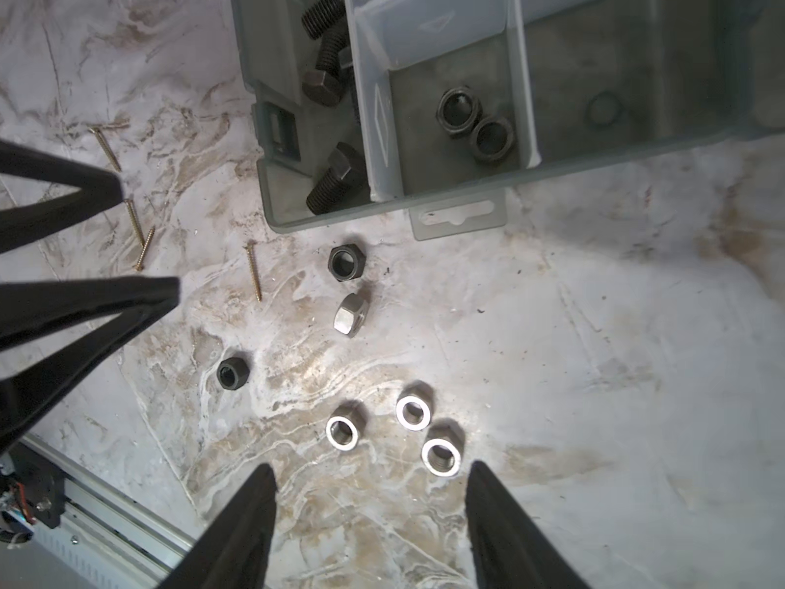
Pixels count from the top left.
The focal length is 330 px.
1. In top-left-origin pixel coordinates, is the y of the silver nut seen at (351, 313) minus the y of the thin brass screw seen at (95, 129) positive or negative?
positive
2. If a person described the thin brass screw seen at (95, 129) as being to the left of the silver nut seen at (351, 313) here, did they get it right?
yes
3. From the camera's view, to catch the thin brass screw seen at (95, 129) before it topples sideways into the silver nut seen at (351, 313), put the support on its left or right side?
right
